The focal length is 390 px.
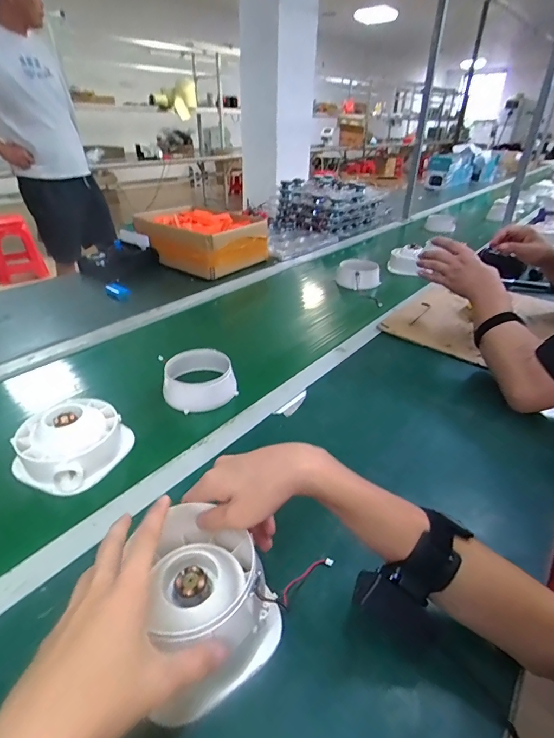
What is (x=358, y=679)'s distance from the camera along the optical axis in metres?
0.338

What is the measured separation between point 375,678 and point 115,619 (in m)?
0.239

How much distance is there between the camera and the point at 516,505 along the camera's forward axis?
48.8cm

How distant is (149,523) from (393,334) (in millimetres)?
688

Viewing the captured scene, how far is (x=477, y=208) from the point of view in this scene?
2.500 meters

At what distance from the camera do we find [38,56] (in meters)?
1.612

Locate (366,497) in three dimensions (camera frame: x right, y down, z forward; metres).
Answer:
(0.076, 0.109, 0.331)

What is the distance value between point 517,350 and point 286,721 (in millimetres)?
577

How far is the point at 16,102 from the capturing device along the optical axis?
159.3cm

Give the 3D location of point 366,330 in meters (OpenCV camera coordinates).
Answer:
(0.206, -0.090, 0.899)

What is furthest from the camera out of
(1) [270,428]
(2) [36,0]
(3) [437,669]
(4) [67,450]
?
(2) [36,0]

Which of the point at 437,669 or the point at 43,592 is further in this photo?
the point at 43,592

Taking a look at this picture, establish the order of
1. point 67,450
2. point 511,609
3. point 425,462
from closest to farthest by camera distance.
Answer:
point 511,609
point 67,450
point 425,462

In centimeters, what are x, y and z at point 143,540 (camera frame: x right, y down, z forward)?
(-9.9, 12.8, 28.9)

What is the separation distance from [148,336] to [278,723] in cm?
95.6

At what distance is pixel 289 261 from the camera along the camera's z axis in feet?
4.203

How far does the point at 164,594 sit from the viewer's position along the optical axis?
326 mm

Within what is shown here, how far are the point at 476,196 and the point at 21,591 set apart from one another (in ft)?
9.513

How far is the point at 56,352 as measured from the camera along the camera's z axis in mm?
791

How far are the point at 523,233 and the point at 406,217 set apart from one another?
3.666 ft

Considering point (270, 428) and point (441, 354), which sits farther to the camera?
point (441, 354)

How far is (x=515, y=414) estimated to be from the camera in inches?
24.77

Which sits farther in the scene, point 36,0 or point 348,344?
point 36,0
